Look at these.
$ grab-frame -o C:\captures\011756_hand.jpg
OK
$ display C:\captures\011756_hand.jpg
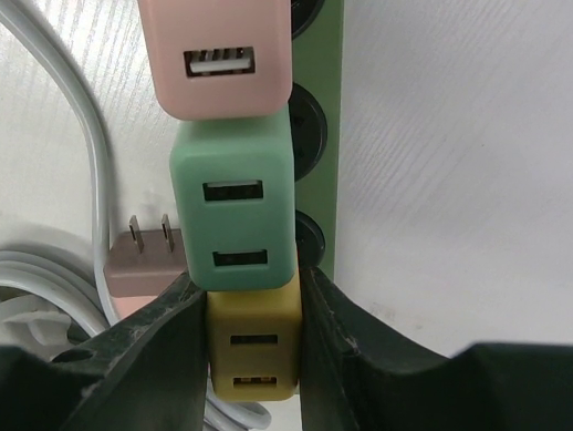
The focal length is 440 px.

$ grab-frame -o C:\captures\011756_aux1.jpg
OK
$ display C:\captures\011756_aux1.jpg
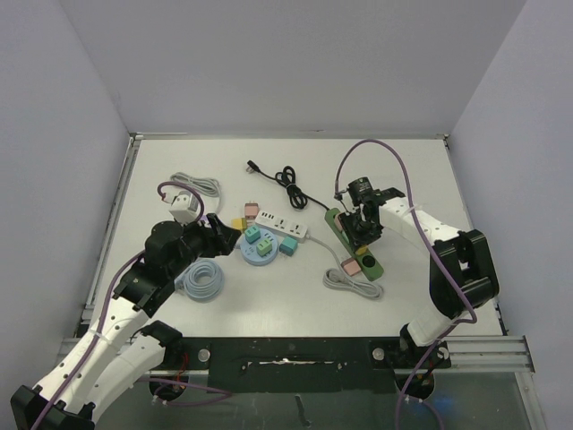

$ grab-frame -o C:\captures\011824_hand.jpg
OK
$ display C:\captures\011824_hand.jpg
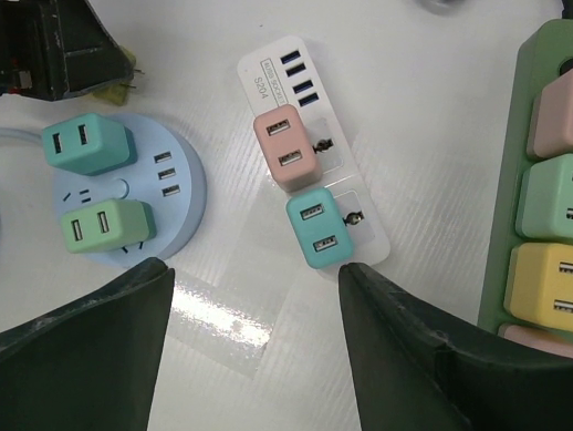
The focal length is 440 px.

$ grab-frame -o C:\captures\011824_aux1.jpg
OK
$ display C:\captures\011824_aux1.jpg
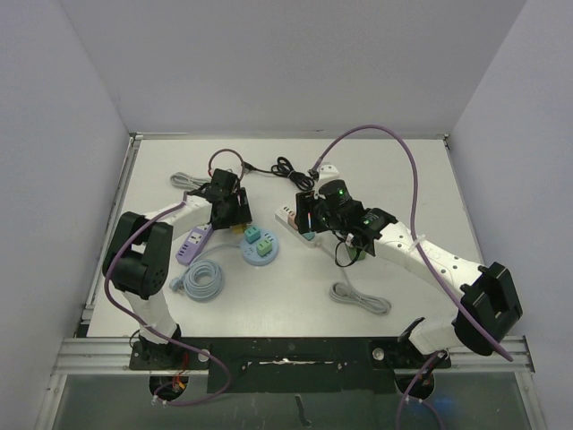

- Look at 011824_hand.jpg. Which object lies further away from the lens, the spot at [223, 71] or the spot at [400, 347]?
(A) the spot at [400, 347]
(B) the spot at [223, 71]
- B
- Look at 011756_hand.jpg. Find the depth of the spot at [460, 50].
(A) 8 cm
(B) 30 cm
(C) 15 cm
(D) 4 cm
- C
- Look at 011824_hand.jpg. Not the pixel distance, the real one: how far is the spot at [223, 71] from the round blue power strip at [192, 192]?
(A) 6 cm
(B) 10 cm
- B
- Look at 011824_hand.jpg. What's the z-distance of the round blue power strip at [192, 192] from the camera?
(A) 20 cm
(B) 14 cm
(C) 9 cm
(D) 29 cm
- D
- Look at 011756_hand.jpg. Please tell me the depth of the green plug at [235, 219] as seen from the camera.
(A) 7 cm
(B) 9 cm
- B
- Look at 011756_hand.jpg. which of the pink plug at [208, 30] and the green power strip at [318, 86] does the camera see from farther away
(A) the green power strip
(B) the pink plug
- A
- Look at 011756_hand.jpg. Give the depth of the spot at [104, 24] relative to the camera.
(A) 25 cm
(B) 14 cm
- B
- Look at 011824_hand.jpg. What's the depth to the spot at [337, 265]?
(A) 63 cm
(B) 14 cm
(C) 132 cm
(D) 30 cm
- D
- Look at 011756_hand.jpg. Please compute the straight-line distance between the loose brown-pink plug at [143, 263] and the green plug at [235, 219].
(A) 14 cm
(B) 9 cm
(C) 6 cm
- B
